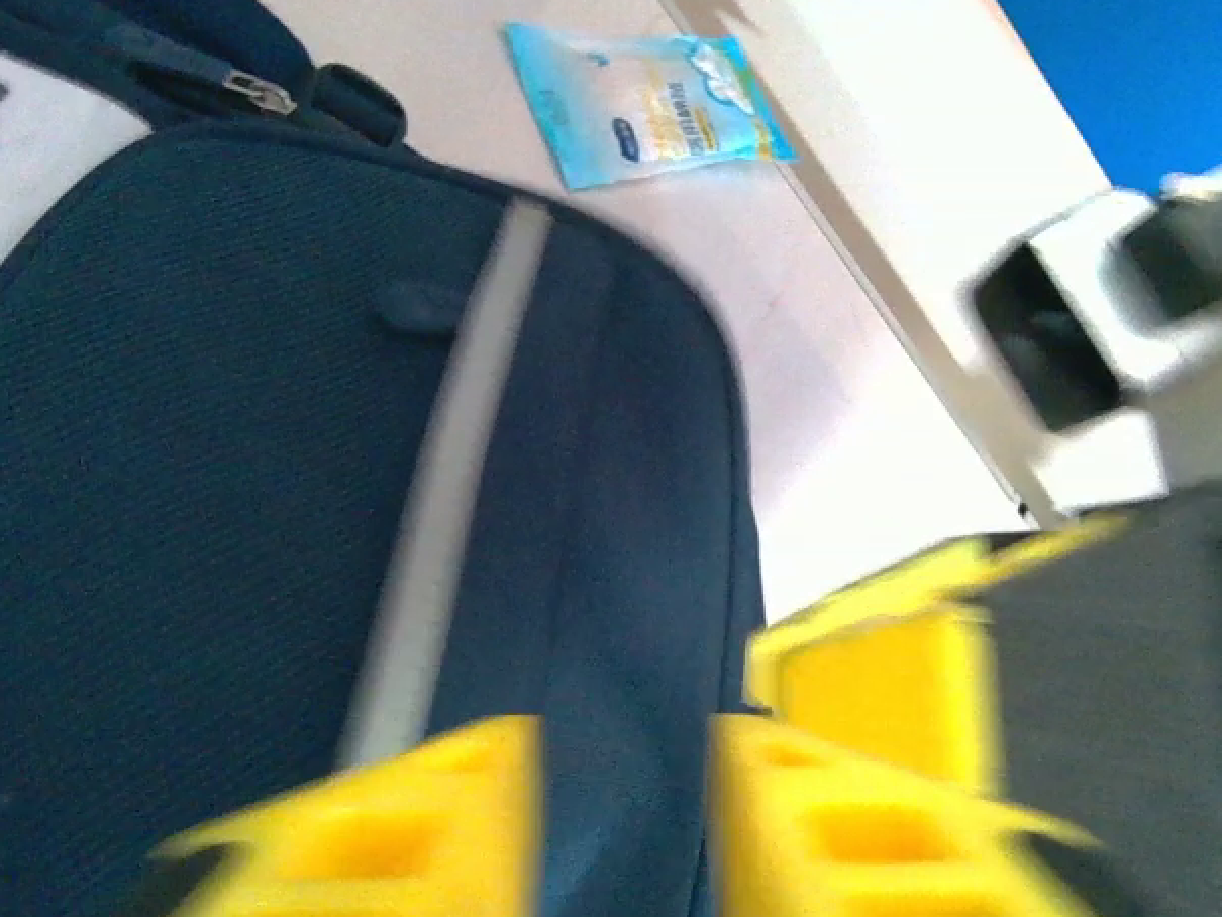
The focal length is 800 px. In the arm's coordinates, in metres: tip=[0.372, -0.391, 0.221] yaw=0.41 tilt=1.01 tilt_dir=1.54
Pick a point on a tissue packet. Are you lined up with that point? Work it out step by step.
Tissue packet: pixel (651, 102)
Where the gripper would land, going straight down: (265, 794)
Offset right in the image ≈ 0.139 m
Offset up in the image ≈ 0.357 m
Image right, in the arm's axes = (cos(yaw), sin(yaw)) = (cos(0.41), sin(0.41)) = (0.917, 0.399)
Image up, in the arm's axes = (-sin(yaw), cos(yaw)) = (-0.399, 0.917)
Move = offset right × image right + offset up × image up = 0.139 × (0.917, 0.399) + 0.357 × (-0.399, 0.917) = (-0.015, 0.383) m
Goal = tip + move = (0.372, -0.391) + (-0.015, 0.383) = (0.357, -0.008) m
Length of the move = √((-0.015)² + 0.383²) = 0.383 m
Lined up (within 0.02 m)? 0.383 ≥ 0.02, so no
